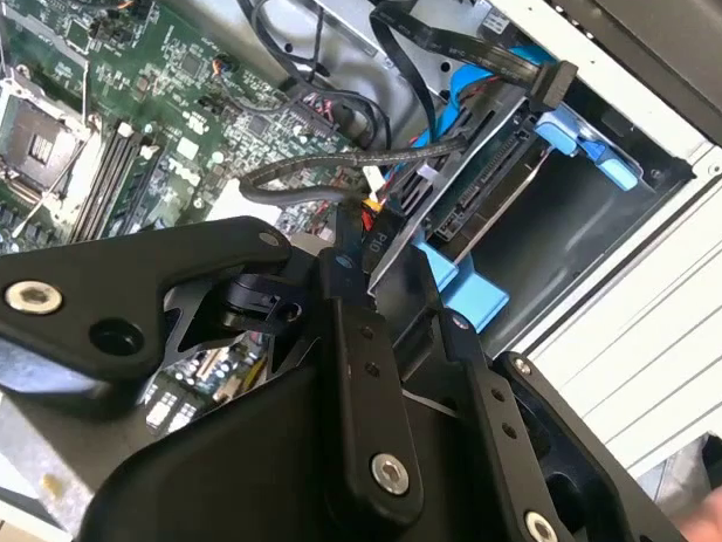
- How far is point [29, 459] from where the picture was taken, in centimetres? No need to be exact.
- about 6 cm
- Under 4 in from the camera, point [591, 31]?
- no
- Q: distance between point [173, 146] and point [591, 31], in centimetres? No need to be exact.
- about 29 cm
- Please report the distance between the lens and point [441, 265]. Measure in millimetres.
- about 201 mm
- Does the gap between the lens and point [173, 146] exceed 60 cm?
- no
